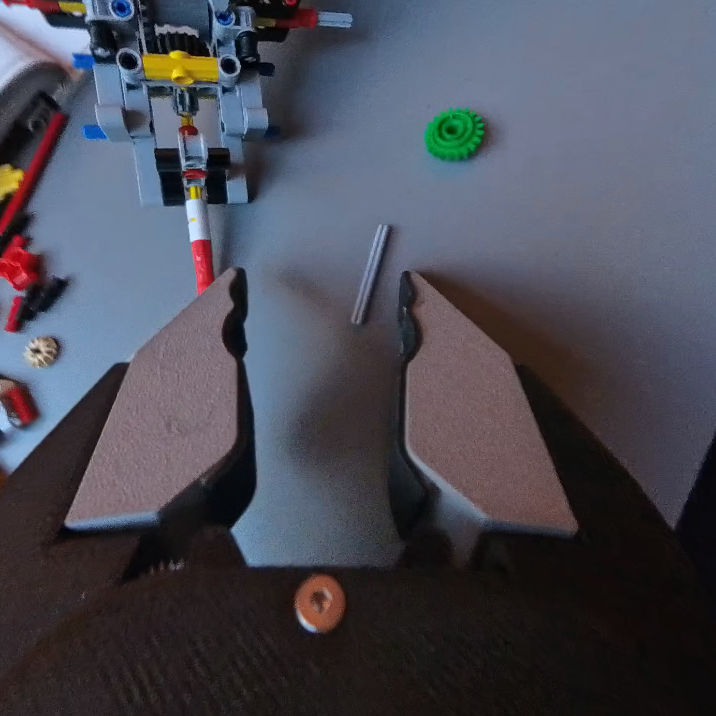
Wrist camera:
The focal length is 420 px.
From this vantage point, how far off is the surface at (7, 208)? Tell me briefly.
Looking through the camera, the surface at (7, 208) is about 16.5 cm away.
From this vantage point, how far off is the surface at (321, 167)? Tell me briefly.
Looking through the camera, the surface at (321, 167) is about 16.3 cm away.
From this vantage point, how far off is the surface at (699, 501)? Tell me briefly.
Looking through the camera, the surface at (699, 501) is about 22.7 cm away.
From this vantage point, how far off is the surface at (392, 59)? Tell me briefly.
Looking through the camera, the surface at (392, 59) is about 16.7 cm away.
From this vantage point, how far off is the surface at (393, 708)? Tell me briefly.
Looking through the camera, the surface at (393, 708) is about 4.7 cm away.
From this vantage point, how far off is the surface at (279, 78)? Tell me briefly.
Looking through the camera, the surface at (279, 78) is about 17.0 cm away.
